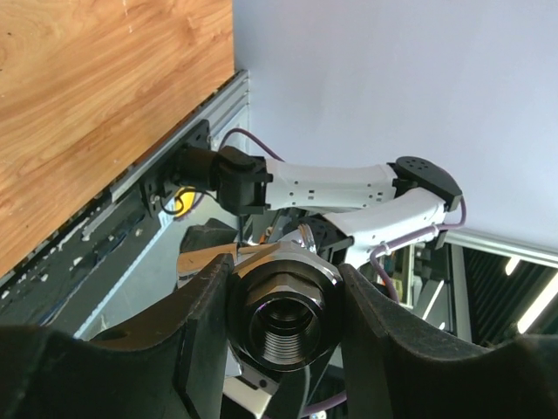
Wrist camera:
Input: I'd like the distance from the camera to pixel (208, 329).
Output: Roughly 7.9 centimetres from the viewpoint.
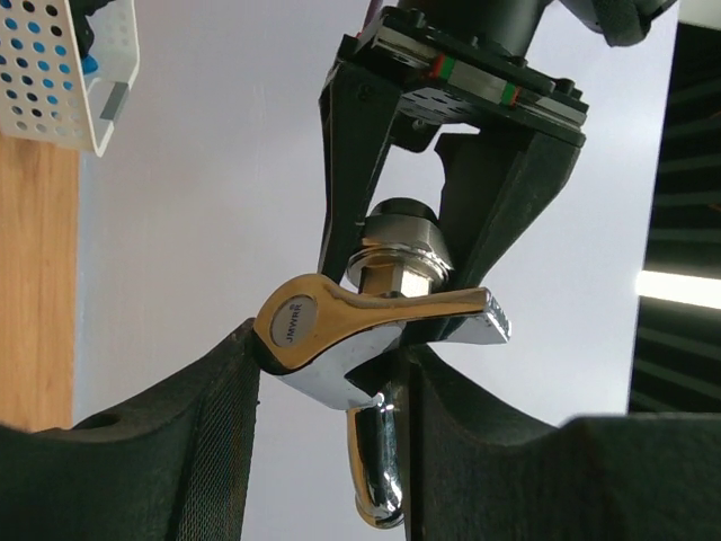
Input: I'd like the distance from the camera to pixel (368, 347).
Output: Roughly 12.7 centimetres from the viewpoint.
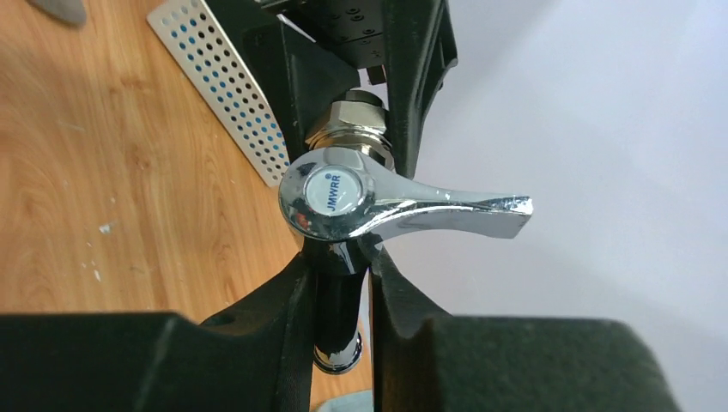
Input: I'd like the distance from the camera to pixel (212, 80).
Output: Roughly 46.8 centimetres from the viewpoint.
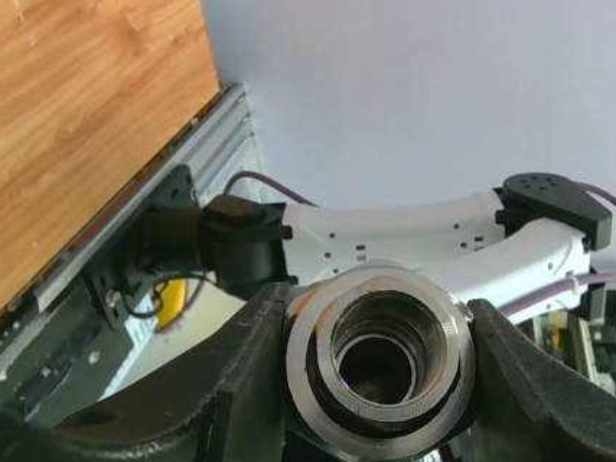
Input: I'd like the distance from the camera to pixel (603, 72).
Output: Roughly 71.8 centimetres from the viewpoint.
